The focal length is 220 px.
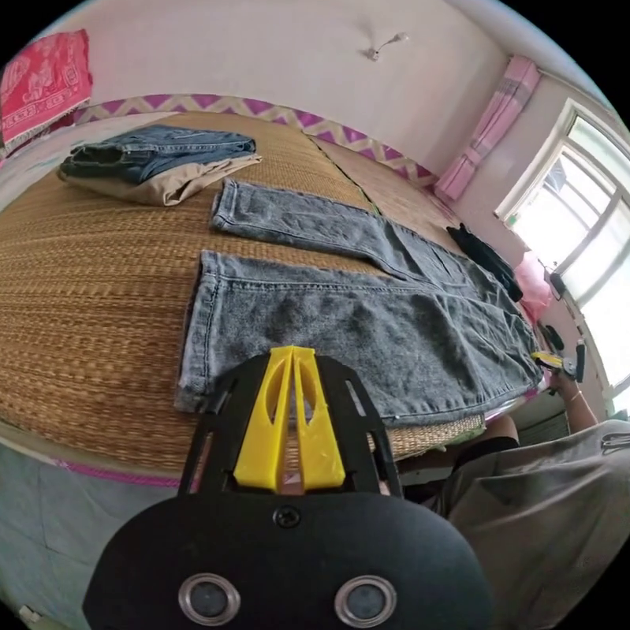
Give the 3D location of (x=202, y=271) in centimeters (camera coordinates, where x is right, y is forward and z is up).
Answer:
(-12.5, 23.0, 5.2)

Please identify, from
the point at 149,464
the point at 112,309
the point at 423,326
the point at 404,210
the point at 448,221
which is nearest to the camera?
the point at 149,464

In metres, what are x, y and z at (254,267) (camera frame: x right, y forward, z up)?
(-0.076, 0.274, 0.062)

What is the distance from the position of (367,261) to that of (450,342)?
0.689ft

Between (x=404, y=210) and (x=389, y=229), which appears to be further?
(x=404, y=210)

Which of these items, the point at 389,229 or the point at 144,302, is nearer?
the point at 144,302

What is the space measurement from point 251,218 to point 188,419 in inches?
12.52

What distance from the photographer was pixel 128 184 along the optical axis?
0.251m

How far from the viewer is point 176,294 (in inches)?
8.40

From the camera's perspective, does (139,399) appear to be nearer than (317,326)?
Yes

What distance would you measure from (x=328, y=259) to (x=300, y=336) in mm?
181

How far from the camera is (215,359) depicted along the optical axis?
0.185 meters

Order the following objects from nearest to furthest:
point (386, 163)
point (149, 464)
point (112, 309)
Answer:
point (149, 464) → point (112, 309) → point (386, 163)

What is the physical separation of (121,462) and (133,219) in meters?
0.336

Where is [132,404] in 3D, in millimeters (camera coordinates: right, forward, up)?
(-149, 133, -68)

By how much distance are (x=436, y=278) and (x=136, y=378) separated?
0.602m

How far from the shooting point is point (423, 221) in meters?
0.949

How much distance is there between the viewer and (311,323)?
257mm

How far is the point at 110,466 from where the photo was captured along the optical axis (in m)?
0.101

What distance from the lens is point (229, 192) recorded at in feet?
1.202

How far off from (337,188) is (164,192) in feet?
1.694

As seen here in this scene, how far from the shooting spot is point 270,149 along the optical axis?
75.6 centimetres

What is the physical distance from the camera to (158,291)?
0.206 metres
